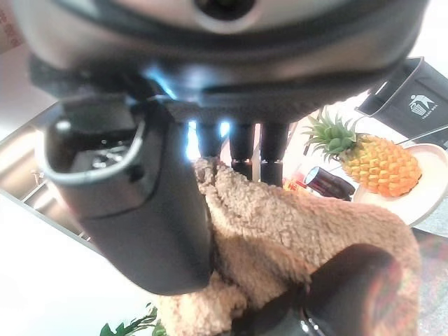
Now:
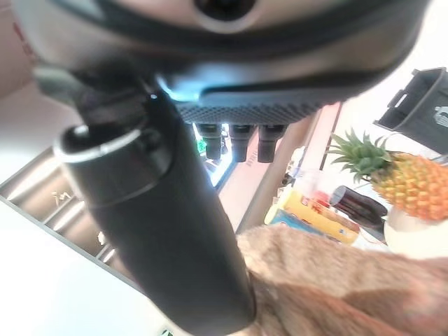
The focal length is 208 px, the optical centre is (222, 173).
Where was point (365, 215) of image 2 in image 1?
[334, 193]
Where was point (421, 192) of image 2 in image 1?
[381, 171]
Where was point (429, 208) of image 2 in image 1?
[388, 185]
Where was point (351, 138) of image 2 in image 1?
[325, 119]
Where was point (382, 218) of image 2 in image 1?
[350, 196]
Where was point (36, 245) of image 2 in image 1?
[16, 223]
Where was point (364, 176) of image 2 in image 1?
[334, 156]
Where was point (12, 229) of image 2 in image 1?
out of view
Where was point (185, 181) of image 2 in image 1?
moved
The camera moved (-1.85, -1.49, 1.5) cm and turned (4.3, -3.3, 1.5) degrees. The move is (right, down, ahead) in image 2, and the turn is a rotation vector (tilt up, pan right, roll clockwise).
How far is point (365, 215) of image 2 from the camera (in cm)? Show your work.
In image 1: (334, 193)
Lens distortion: small
Without the rotation = (334, 193) rotated by (-4.3, 3.3, -1.5) degrees = (352, 207)
Shift in x = 352 - 365 = -13 px
Pixels from centre = 352 - 222 = 130 px
Depth = (focal length * move right - pixels from centre * move ahead) / shift = (208 * (-1.85) - 130 * 1.5) / (-13) = (-384.8 - 195) / (-13) = -579.8 / (-13) = 44.6 cm
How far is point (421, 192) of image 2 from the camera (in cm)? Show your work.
In image 1: (381, 171)
Lens distortion: small
Without the rotation = (381, 171) rotated by (-4.3, 3.3, -1.5) degrees = (401, 182)
Shift in x = 401 - 421 = -20 px
Pixels from centre = 401 - 222 = 179 px
Depth = (focal length * move right - pixels from centre * move ahead) / shift = (208 * (-1.85) - 179 * 1.5) / (-20) = (-384.8 - 268.5) / (-20) = -653.3 / (-20) = 32.7 cm
